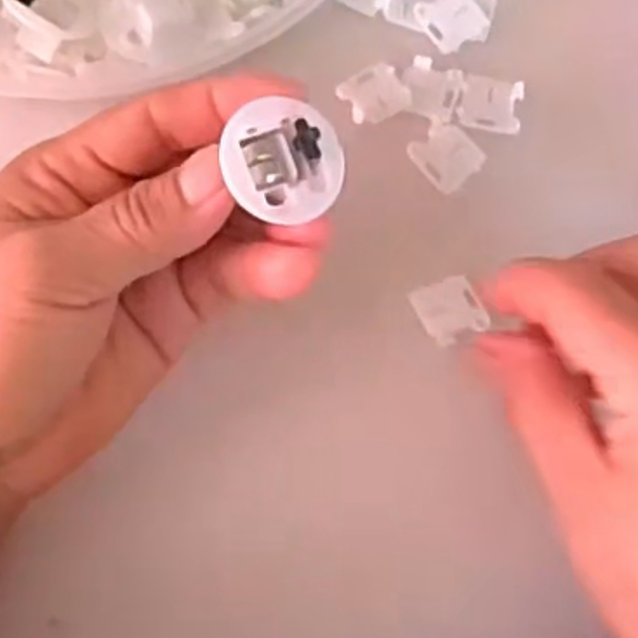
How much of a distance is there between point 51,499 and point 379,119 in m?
0.161

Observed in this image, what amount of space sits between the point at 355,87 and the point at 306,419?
0.373 feet

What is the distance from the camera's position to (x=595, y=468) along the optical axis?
258 mm

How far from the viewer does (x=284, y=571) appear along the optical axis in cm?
32.0

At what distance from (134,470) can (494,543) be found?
110 millimetres

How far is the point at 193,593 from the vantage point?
0.315 metres

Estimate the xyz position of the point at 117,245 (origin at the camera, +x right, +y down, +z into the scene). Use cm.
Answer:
(-5.1, -1.8, 24.8)

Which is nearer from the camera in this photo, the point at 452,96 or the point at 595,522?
the point at 595,522

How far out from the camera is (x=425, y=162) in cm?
33.2

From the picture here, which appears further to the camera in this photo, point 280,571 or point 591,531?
point 280,571

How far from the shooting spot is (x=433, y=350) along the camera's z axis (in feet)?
1.047

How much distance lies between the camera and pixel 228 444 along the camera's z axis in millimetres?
321

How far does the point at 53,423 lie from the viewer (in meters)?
0.269

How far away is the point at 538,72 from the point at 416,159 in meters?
0.056

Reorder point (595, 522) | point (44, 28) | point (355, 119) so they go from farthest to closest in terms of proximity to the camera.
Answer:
point (355, 119) > point (44, 28) > point (595, 522)

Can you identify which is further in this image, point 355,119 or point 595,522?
point 355,119

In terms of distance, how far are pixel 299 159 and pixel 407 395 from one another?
0.097m

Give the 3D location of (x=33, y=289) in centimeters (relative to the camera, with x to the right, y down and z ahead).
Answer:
(-7.1, -0.7, 24.4)

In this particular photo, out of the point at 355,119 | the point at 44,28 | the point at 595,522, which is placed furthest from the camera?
the point at 355,119

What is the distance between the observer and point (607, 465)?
0.257 m

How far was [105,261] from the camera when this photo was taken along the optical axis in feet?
0.813

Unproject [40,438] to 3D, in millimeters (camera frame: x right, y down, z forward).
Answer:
(-74, 31, 268)

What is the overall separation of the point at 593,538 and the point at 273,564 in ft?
0.341
